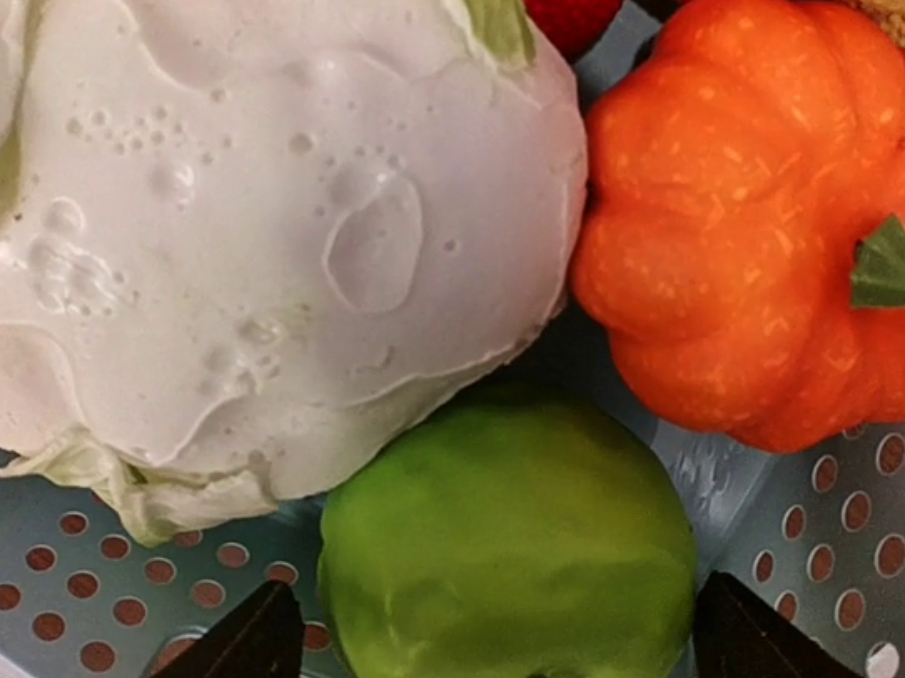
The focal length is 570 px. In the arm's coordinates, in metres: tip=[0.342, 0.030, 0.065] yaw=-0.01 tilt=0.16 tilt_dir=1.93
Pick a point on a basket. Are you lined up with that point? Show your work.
Basket: pixel (867, 533)
Where the gripper would land: (496, 614)
Offset right in the image ~ 0.076 m
Offset up in the image ~ 0.007 m
Image right, in the arm's axes = (cos(yaw), sin(yaw)) = (cos(-0.01), sin(-0.01)) = (1.000, -0.010)
Image up, in the arm's axes = (-sin(yaw), cos(yaw)) = (0.010, 1.000)
Move = offset right * image right + offset up * image up = 0.076 * (1.000, -0.010) + 0.007 * (0.010, 1.000) = (0.076, 0.006) m
Goal = tip + move = (0.342, 0.030) + (0.076, 0.006) = (0.418, 0.036) m
Length of the move = sqrt(0.076**2 + 0.006**2) = 0.076 m
Lined up (within 0.02 m)? 0.076 >= 0.02, so no
